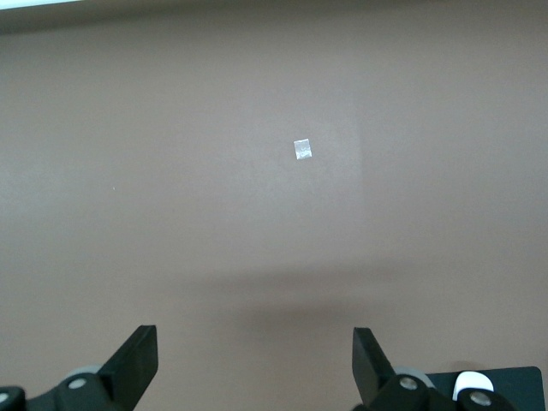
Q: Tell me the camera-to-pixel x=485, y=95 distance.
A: 506 millimeters.
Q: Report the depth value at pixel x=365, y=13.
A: 514 millimeters.
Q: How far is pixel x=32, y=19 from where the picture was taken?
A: 554 millimeters.
